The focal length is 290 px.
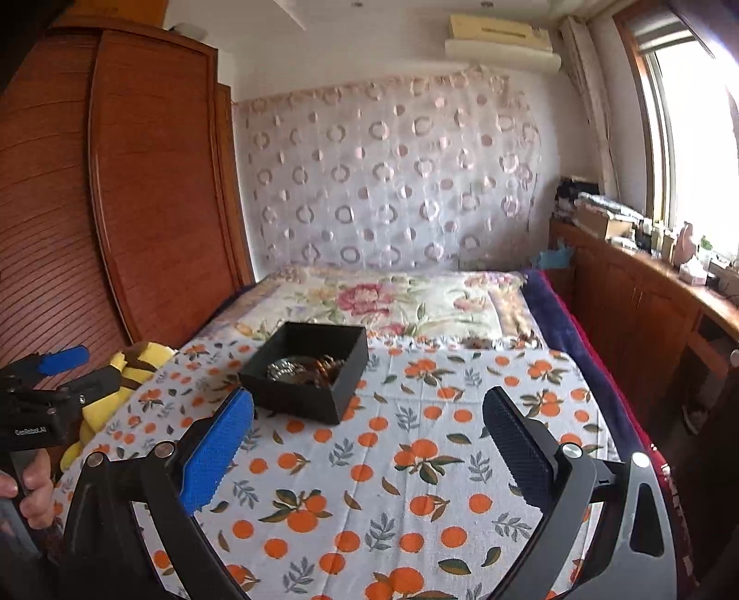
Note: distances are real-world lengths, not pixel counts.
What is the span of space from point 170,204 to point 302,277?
2.551 feet

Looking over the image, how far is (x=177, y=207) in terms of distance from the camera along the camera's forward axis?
92.4cm

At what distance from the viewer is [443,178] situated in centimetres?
184.2

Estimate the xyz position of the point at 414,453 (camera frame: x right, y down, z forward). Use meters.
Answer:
(0.046, 0.142, 0.256)

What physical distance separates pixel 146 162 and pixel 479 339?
1365mm

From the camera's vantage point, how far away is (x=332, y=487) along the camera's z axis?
0.228 metres

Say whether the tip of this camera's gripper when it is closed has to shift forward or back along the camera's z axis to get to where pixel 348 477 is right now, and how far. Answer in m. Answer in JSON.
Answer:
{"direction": "forward", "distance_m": 0.109}

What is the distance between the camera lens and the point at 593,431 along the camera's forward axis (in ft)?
0.734

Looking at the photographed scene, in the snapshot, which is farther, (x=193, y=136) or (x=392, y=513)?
(x=193, y=136)

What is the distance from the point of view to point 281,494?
22.0cm

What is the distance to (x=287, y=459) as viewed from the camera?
0.259 metres

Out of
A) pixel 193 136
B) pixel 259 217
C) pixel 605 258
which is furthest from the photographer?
pixel 259 217

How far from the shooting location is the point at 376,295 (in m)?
1.263

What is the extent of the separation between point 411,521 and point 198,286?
4.075 ft

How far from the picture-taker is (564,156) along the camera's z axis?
5.059 ft

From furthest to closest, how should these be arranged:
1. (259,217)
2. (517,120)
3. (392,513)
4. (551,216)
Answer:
(259,217) → (551,216) → (517,120) → (392,513)

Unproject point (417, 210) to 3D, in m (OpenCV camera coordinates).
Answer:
(0.361, -0.743, 1.989)

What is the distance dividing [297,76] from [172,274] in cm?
184.9

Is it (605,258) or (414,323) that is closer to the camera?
(414,323)

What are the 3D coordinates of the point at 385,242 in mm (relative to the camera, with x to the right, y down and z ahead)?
(130, -527, 2133)

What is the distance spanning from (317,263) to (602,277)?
6.766ft

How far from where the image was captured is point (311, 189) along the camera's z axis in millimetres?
2028

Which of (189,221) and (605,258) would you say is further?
(605,258)

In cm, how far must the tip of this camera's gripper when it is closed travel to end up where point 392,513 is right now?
15.5

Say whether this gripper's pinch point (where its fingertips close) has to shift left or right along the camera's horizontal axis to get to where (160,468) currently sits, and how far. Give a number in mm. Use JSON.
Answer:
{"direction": "left", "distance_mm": 58}

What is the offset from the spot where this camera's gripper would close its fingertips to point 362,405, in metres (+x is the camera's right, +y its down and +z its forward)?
(-0.008, 0.074, 0.196)

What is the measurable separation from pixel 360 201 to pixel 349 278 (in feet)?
2.815
